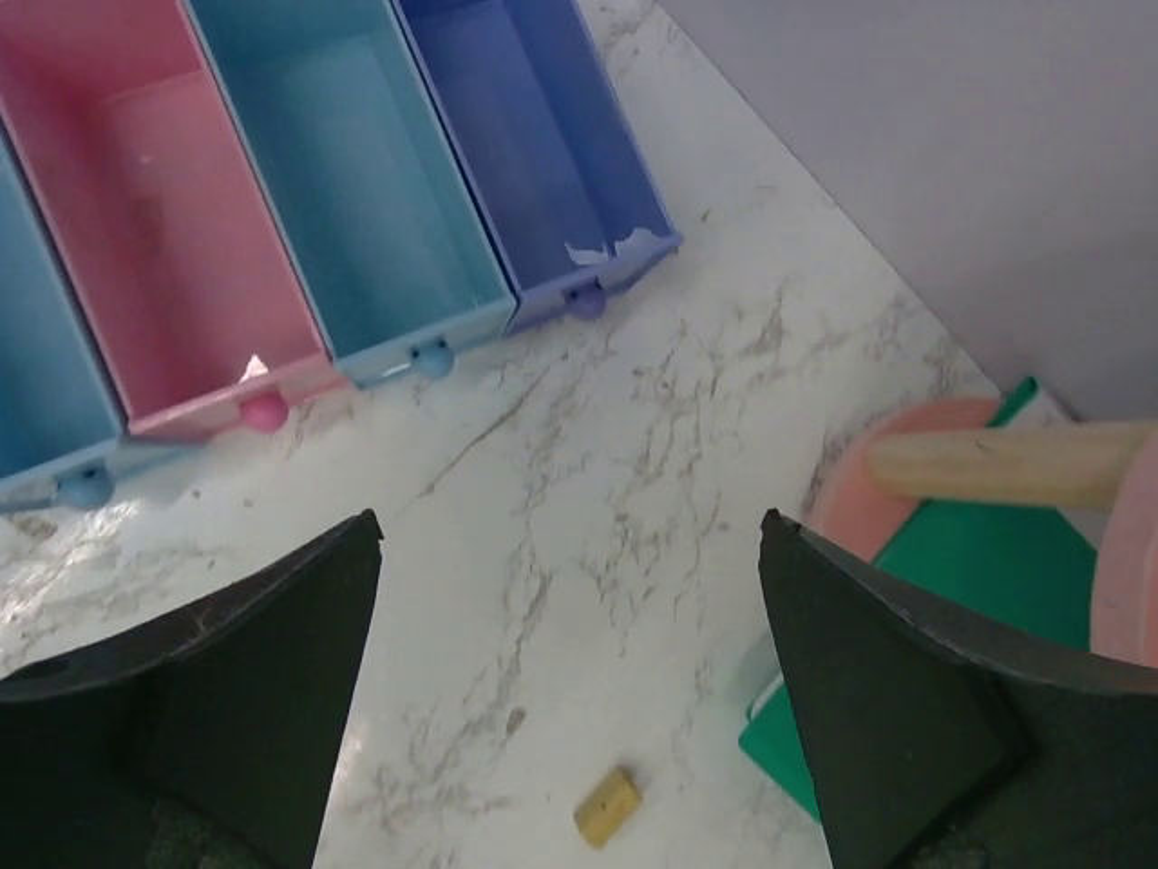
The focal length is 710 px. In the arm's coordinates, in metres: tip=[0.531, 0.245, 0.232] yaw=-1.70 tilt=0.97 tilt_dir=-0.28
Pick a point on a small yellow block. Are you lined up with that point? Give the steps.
Small yellow block: pixel (612, 801)
Spot straight below the gripper: (483, 515)
Offset right in the picture ~ 0.060 m
Offset up in the picture ~ -0.135 m
Picture right, in the arm's axes = (cos(yaw), sin(yaw)) = (cos(-1.70), sin(-1.70)) = (-0.129, -0.992)
Picture up, in the arm's axes = (-sin(yaw), cos(yaw)) = (0.992, -0.129)
Move = offset right * picture right + offset up * picture up = 0.060 * (-0.129, -0.992) + (-0.135) * (0.992, -0.129) = (-0.142, -0.042) m
New position = tip + move = (0.531, 0.245) + (-0.142, -0.042) = (0.389, 0.203) m
Length of the move = sqrt((-0.142)**2 + (-0.042)**2) = 0.148 m
Lined up (within 0.02 m)? 0.148 >= 0.02, so no
